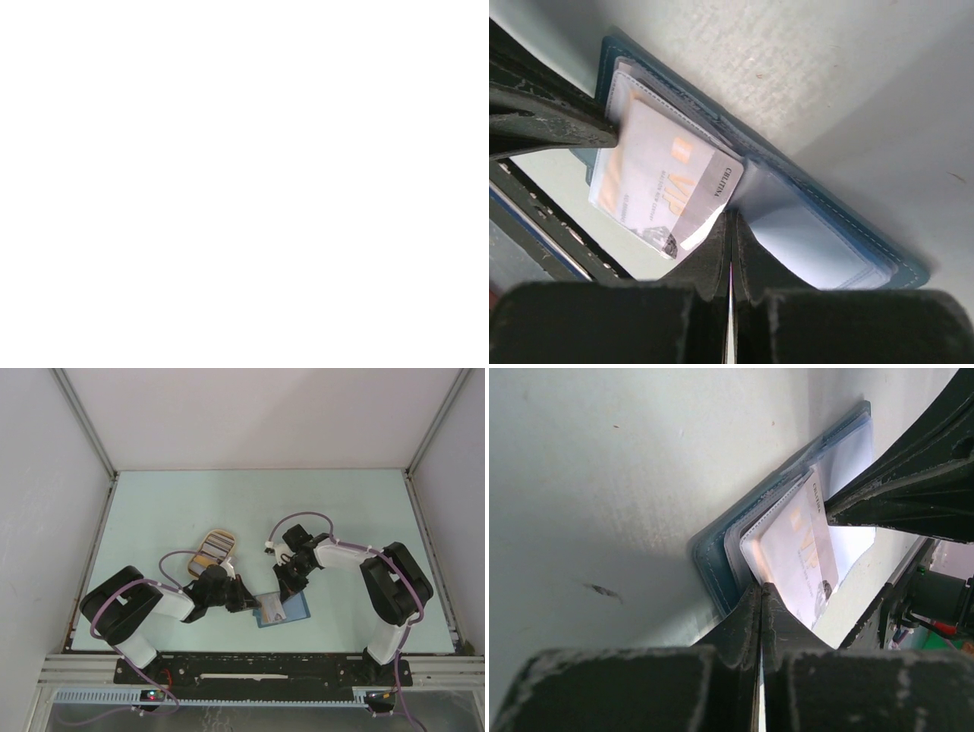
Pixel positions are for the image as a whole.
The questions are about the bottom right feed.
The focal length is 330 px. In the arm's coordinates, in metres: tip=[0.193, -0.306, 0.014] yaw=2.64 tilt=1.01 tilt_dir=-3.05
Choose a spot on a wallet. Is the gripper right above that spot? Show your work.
Wallet: pixel (709, 561)
Spot straight below the gripper: (744, 583)
Error right in the picture ≈ -0.027 m
Error up in the picture ≈ 0.023 m
Picture right, in the arm's axes = (cos(yaw), sin(yaw)) = (cos(2.64), sin(2.64)) = (-0.877, 0.481)
Picture up, in the arm's axes = (-sin(yaw), cos(yaw)) = (-0.481, -0.877)
Move = error right * picture right + error up * picture up = -0.027 * (-0.877, 0.481) + 0.023 * (-0.481, -0.877) = (0.013, -0.033) m
New position = tip + move = (0.193, -0.306) + (0.013, -0.033) = (0.206, -0.339) m
Distance to move = sqrt(0.013^2 + (-0.033)^2) = 0.035 m
Lined up (within 0.02 m)? 0.035 >= 0.02, so no
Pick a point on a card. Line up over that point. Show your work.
Card: pixel (798, 546)
Spot straight below the gripper: (744, 583)
Error right in the picture ≈ 0.028 m
Error up in the picture ≈ 0.013 m
Picture right, in the arm's axes = (cos(yaw), sin(yaw)) = (cos(2.64), sin(2.64)) = (-0.877, 0.481)
Picture up, in the arm's axes = (-sin(yaw), cos(yaw)) = (-0.481, -0.877)
Move = error right * picture right + error up * picture up = 0.028 * (-0.877, 0.481) + 0.013 * (-0.481, -0.877) = (-0.031, 0.002) m
New position = tip + move = (0.193, -0.306) + (-0.031, 0.002) = (0.162, -0.304) m
Distance to move = sqrt((-0.031)^2 + 0.002^2) = 0.031 m
Lined up before moving (within 0.02 m)? 0.031 >= 0.02, so no
